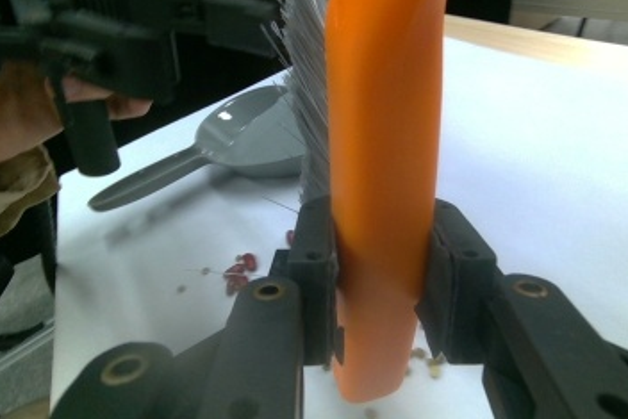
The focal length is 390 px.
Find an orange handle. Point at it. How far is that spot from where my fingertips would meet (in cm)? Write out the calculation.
Where the fingertips would meet: pixel (370, 234), depth ≈ 11.2 cm
Orange handle: pixel (384, 24), depth ≈ 6.5 cm
Ahead = object depth - fingertip depth = 6.5 - 11.2 = -4.7 cm
Right of the fingertips ≈ -0.1 cm
Down from the fingertips ≈ -3.9 cm
Total distance = √(ahead² + right² + down²) = √((-4.7)² + (-0.1)² + (-3.9)²) = 6.1 cm
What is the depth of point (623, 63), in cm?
38.7
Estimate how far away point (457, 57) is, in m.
0.443
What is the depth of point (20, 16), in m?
0.143
